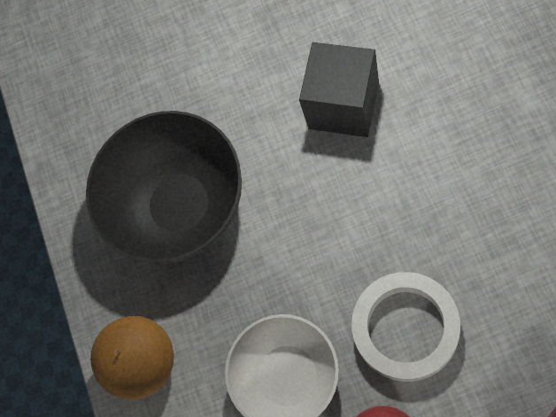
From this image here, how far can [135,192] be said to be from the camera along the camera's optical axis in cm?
95.8

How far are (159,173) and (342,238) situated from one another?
0.725 ft

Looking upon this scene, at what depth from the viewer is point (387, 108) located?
0.951 metres

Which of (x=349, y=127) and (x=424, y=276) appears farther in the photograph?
(x=349, y=127)

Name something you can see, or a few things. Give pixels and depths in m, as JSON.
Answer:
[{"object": "bowl", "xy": [281, 370], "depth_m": 0.877}, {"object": "box", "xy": [340, 88], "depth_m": 0.881}]

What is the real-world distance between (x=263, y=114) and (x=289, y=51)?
8.3cm

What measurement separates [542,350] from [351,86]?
12.87 inches

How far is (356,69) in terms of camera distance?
88.5 cm

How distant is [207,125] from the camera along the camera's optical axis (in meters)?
0.911

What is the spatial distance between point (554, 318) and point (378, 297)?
176mm

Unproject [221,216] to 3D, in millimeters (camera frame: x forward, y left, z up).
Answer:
(927, 61, -9)

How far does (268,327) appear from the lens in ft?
2.859

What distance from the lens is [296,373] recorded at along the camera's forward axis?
87.4cm

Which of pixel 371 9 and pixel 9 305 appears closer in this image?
pixel 371 9

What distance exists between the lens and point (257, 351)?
880 mm

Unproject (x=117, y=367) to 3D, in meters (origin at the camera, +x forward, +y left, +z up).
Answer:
(0.832, 0.157, -0.155)

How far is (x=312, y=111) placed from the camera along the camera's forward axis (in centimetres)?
90.8
